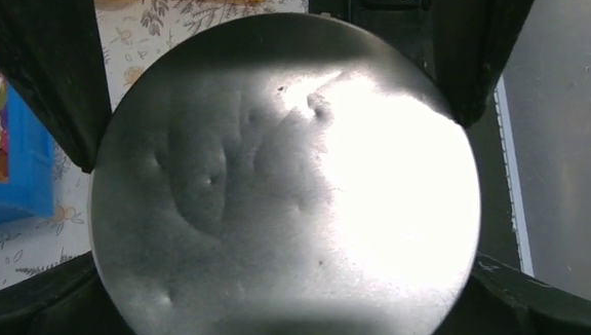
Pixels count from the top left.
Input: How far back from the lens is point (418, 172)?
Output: about 3.6 inches
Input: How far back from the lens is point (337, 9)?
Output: about 17.0 inches
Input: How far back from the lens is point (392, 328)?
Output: about 3.3 inches
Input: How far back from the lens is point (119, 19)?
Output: about 16.3 inches
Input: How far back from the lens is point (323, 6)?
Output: about 17.0 inches
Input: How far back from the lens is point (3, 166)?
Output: about 12.7 inches
